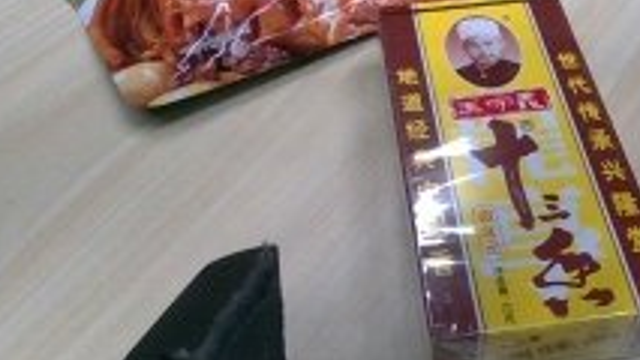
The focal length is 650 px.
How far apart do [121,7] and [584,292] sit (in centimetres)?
19.9

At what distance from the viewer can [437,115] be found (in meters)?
0.179

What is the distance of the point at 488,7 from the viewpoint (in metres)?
0.207

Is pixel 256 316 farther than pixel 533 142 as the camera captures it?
No

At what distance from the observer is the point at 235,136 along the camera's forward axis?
217 millimetres

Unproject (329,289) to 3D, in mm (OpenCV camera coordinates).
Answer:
(3, 29, 175)

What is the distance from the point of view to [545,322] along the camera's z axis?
134mm

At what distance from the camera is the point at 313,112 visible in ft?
0.721

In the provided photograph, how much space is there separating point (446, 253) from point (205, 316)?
3.18 inches

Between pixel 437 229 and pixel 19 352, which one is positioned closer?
pixel 437 229

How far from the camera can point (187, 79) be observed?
22.8cm

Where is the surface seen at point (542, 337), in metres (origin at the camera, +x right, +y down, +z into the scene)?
(0.049, 0.035, 0.137)

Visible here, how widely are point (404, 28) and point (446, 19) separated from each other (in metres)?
0.014

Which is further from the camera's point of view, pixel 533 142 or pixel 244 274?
pixel 533 142

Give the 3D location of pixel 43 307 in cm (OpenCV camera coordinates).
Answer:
(-7.3, 3.5, 18.4)

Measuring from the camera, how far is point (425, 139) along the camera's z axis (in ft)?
0.570

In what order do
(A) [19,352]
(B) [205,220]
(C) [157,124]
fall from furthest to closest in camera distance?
(C) [157,124] > (B) [205,220] > (A) [19,352]

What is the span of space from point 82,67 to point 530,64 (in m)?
0.155

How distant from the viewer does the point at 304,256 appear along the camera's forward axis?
183 millimetres

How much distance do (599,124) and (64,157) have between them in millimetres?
162

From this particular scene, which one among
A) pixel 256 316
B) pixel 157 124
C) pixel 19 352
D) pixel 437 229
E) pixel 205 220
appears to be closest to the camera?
pixel 256 316

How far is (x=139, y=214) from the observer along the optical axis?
7.90 inches

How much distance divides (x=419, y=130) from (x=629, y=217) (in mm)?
59
